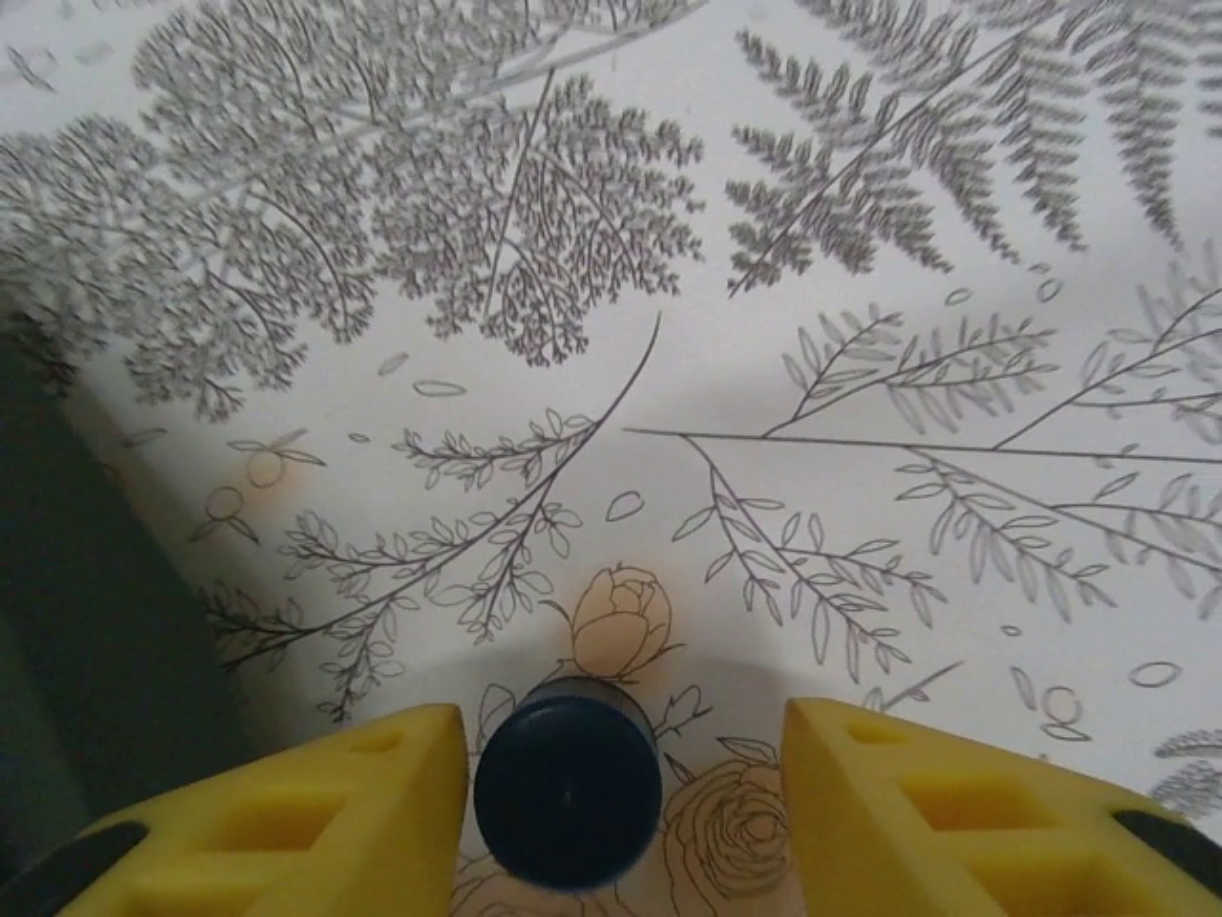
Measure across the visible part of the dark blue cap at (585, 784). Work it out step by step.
Real size ≈ 2.4 cm
Edges: (474, 784), (661, 784)
Size in pixels = 661 - 474 = 187 px
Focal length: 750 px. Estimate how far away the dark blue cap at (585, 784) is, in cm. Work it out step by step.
Distance from the camera = focal length × real size / size in pixels = 750 × 2.4 / 187 = 9.6 cm
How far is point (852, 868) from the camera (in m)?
0.071
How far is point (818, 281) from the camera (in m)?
0.136
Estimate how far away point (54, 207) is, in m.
0.140
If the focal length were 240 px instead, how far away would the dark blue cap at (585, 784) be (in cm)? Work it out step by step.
Distance from the camera = focal length × real size / size in pixels = 240 × 2.4 / 187 = 3.1 cm
